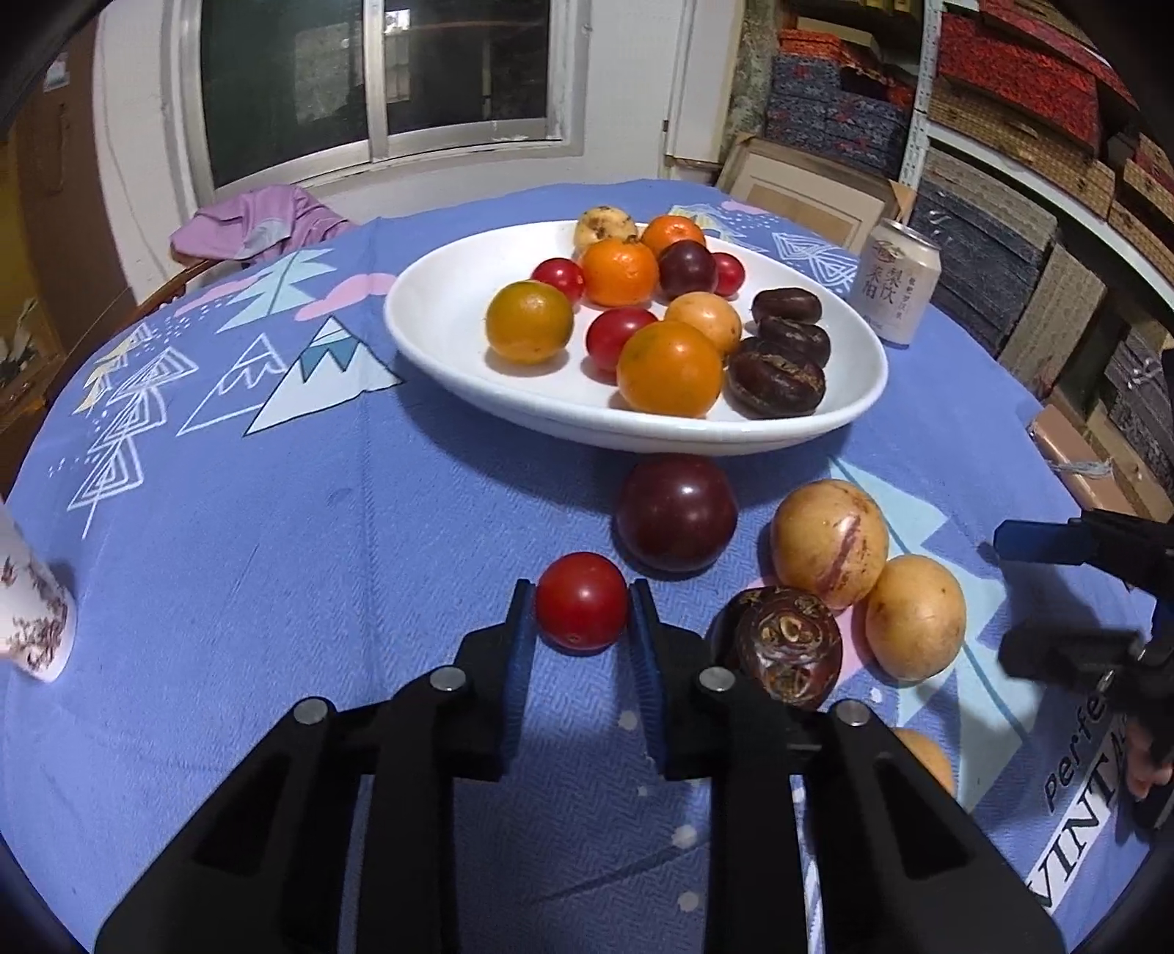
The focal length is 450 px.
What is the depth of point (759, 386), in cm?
16.4
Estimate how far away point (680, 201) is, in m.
0.452
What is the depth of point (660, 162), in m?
1.197
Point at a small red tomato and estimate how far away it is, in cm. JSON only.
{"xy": [580, 601], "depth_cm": 11.4}
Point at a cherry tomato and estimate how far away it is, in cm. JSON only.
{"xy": [560, 273], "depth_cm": 21.7}
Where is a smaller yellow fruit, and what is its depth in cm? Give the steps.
Pixel: (532, 316)
Edges: (487, 312), (571, 333)
Size in pixels = sqrt((571 - 487)**2 + (333 - 312)**2) = 87 px
Actual size ~ 3.5 cm
Depth = focal length * actual size / size in pixels = 450 * 3.5 / 87 = 18.1 cm
